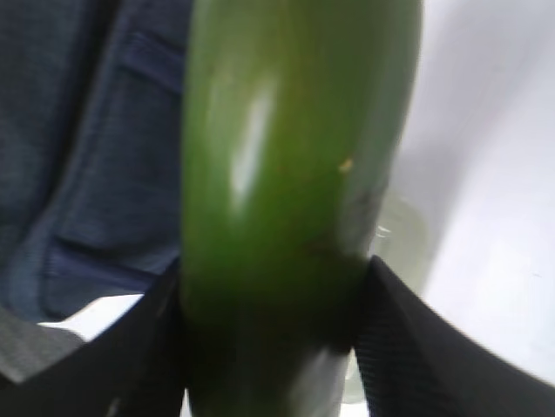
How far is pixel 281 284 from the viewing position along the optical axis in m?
0.08

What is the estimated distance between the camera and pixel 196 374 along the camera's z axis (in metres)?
0.10

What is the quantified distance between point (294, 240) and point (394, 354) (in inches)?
1.28

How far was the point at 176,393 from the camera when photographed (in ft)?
0.32

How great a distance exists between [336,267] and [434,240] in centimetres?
25.0

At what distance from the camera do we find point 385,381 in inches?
3.62

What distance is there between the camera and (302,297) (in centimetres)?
8.2

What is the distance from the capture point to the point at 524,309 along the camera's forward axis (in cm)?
29.5

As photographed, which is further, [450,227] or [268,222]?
[450,227]

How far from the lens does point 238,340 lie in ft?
0.28

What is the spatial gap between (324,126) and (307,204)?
0.045 feet

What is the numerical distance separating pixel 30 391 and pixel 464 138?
30.1cm

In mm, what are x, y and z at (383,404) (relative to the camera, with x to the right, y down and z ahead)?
(23, 42, 94)

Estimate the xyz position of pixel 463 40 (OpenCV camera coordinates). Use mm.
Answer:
(131, -118, 298)

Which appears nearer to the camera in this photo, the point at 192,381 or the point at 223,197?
the point at 223,197

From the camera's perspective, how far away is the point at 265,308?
0.08m

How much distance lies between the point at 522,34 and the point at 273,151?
29.7cm

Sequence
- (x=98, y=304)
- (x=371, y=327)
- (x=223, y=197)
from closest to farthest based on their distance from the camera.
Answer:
1. (x=223, y=197)
2. (x=371, y=327)
3. (x=98, y=304)

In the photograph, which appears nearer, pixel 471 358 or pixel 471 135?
pixel 471 358

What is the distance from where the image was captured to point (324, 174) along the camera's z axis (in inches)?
2.70

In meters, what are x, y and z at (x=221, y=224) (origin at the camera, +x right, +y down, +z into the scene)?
(-0.009, 0.003, 0.073)

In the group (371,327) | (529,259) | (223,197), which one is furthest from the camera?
(529,259)

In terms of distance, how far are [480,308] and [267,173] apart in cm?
28.8
